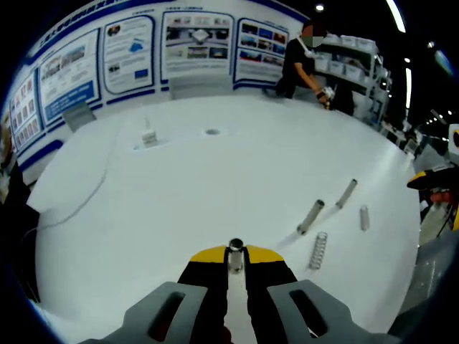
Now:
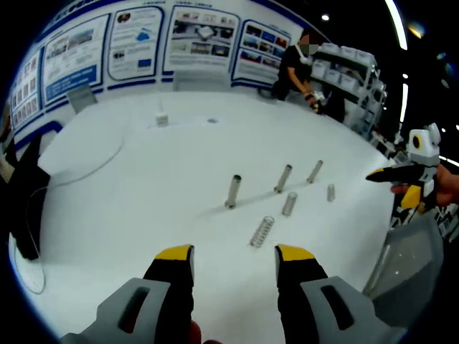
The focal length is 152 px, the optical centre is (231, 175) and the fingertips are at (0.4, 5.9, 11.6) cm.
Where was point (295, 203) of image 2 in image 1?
[326, 243]
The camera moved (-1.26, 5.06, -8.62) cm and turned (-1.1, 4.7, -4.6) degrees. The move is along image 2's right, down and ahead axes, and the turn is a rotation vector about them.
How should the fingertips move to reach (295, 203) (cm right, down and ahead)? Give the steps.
In image 1: (326, 243)
Lens distortion: too large to triangulate
Depth by eye ≈ 26.4 cm
Right of the camera ≈ 11.9 cm
Down from the camera ≈ 5.2 cm
Offset = (right, down, depth) − fingertips = (11.9, 5.2, 26.4) − (0.4, 5.9, 11.6) = (11.5, -0.7, 14.8) cm
Between the fingers? no
